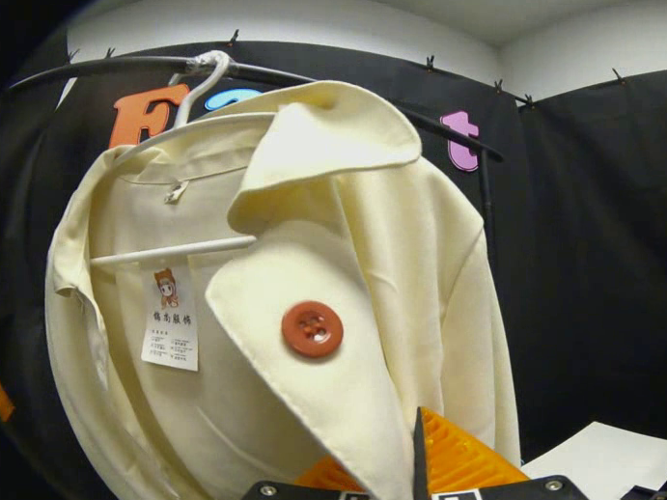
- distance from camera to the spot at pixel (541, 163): 116.0 centimetres
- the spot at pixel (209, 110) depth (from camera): 85.2 centimetres
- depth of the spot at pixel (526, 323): 109.3 centimetres
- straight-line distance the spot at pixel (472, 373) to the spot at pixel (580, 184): 130.2 centimetres
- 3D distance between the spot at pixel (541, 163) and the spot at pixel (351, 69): 98.5 centimetres
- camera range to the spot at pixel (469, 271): 17.8 centimetres
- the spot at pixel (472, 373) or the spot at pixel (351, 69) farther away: the spot at pixel (351, 69)
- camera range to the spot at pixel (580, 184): 96.6 centimetres
